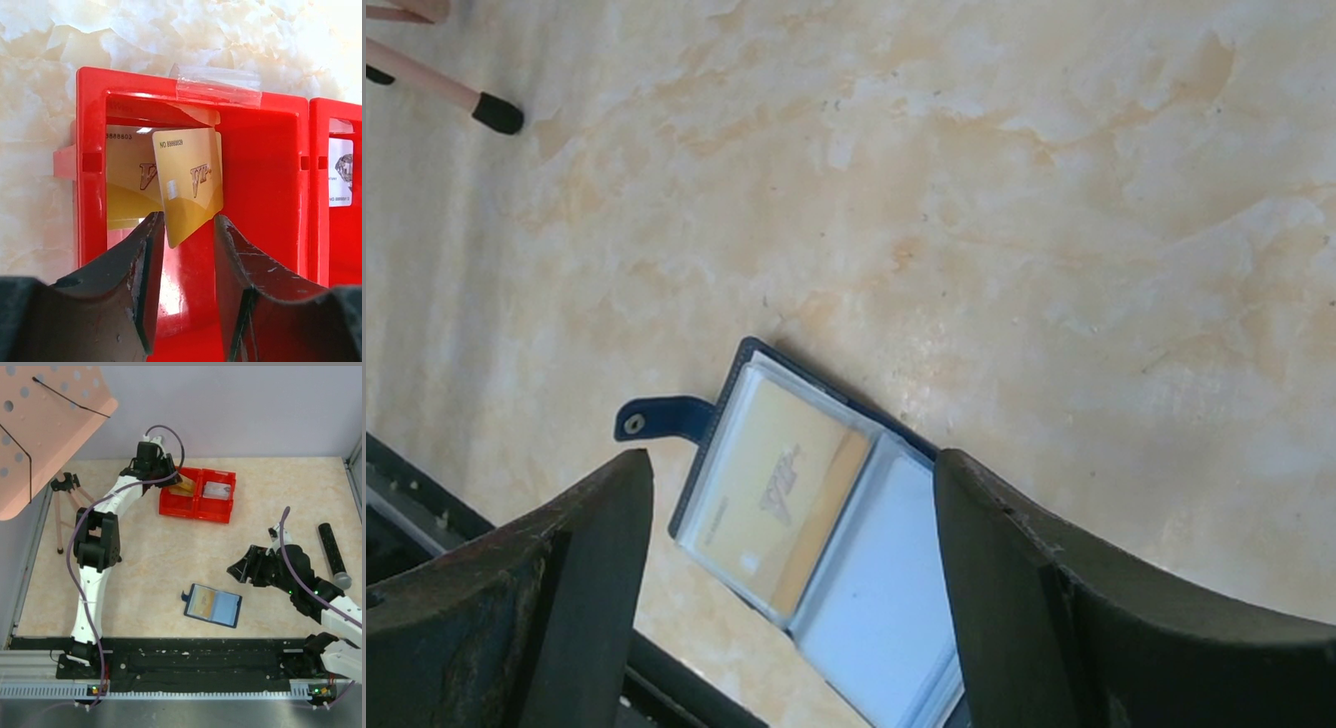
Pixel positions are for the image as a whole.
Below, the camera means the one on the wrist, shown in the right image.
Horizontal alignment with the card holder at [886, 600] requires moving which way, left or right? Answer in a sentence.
To center on the card holder at [886, 600], the arm must translate right.
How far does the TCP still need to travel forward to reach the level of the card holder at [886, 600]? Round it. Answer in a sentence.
The axial distance from the jaws to the card holder at [886, 600] is 1 in.
